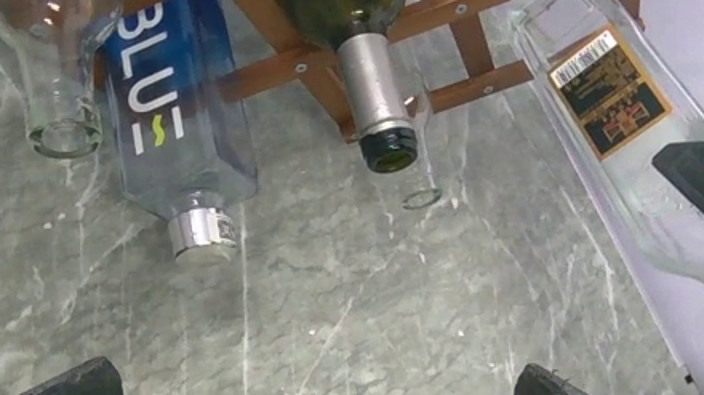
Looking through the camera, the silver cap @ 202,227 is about 363 mm away.
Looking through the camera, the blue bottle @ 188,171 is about 357 mm away.
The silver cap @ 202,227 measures 33 mm across.
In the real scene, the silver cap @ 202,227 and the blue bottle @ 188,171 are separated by 30 mm, point to point.
